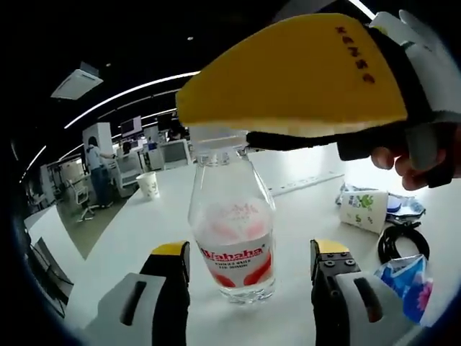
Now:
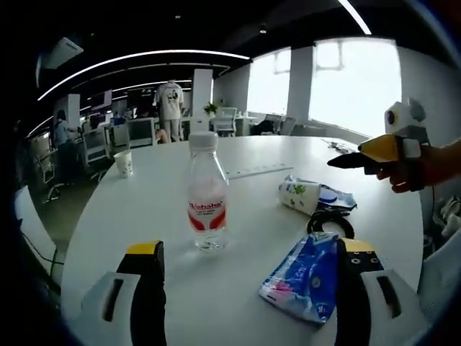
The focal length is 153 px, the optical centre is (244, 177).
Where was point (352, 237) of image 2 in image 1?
[427, 255]
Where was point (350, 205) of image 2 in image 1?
[418, 212]
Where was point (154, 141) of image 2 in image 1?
[190, 162]
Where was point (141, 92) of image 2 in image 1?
[171, 116]
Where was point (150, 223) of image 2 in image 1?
hidden
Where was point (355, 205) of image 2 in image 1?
[424, 211]
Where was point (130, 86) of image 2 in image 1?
[160, 112]
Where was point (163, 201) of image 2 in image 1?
[190, 229]
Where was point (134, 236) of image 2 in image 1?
hidden
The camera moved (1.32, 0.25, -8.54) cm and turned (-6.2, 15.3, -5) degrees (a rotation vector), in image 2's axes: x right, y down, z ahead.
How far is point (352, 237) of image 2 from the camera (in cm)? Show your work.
In image 1: (427, 255)
Lens distortion: too large to triangulate
Estimated depth ≈ 23.1 cm
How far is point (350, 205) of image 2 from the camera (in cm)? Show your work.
In image 1: (418, 212)
Lens distortion: too large to triangulate
Estimated depth ≈ 30.8 cm
